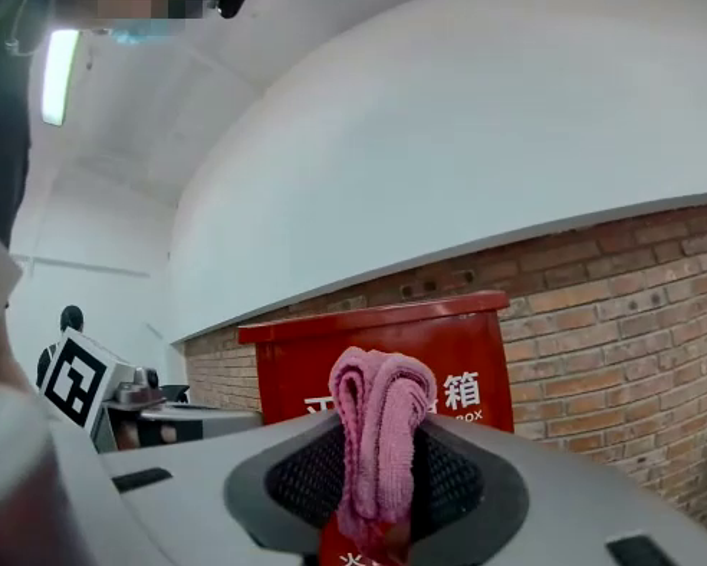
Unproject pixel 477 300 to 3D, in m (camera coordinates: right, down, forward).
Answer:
(0.157, 0.021, 0.247)

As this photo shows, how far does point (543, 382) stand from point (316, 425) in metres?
0.65

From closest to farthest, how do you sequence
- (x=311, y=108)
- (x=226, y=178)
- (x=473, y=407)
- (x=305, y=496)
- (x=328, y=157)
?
(x=305, y=496) < (x=473, y=407) < (x=328, y=157) < (x=311, y=108) < (x=226, y=178)

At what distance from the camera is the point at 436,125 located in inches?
21.90

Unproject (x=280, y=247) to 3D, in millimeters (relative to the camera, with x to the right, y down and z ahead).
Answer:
(-287, -140, 849)

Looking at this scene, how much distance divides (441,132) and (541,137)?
27.4cm

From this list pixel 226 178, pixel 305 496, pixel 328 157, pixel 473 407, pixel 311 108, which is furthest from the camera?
pixel 226 178

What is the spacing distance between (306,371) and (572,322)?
64.9 centimetres

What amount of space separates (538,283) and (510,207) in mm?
230

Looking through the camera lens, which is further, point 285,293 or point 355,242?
point 285,293

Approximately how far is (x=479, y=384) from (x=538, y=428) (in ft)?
1.52

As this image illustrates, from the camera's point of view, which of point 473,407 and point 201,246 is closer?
point 473,407

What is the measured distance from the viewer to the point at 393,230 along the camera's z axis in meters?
0.59

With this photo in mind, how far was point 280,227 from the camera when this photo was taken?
0.87 meters

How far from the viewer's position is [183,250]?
1.66 meters

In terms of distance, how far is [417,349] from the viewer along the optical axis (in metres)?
0.25

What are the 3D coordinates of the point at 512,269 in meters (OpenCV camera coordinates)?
(0.441, -0.046, 0.515)

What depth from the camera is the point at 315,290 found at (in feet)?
2.48

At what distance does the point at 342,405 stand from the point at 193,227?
2009mm

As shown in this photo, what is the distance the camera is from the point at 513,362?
472 mm

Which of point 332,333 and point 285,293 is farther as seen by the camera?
point 285,293

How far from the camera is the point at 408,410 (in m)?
0.08

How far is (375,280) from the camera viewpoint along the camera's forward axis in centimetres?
75.4
